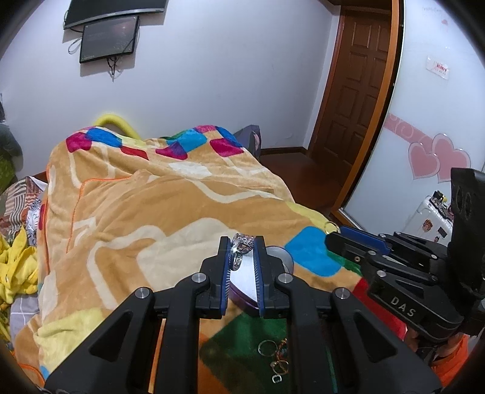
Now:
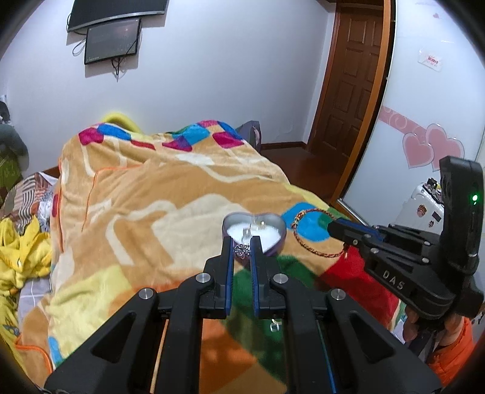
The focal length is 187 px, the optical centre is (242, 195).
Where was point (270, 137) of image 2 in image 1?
[270, 142]
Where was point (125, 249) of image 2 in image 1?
[108, 286]
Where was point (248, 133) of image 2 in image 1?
[247, 139]
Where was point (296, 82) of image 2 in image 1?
[298, 86]
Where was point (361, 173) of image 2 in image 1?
[364, 183]
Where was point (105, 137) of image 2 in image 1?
[93, 143]
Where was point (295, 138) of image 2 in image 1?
[295, 143]
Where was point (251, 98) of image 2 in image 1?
[251, 101]
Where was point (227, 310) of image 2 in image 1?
on the gripper
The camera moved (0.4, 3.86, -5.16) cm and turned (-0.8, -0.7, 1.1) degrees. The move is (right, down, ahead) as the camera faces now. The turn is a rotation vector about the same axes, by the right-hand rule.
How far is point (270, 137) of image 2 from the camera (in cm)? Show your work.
Match in image 1: (270, 142)
Lens distortion: small
Corrected for the turn = (270, 142) rotated by (0.8, 0.7, -1.1) degrees = (271, 139)
Shift in y = 139 - 137 = 2 px, too small to triangulate
Estimated depth ≈ 196.5 cm
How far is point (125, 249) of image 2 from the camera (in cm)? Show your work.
Match in image 1: (108, 286)
Lens distortion: too large to triangulate
Estimated depth ≈ 23.2 cm
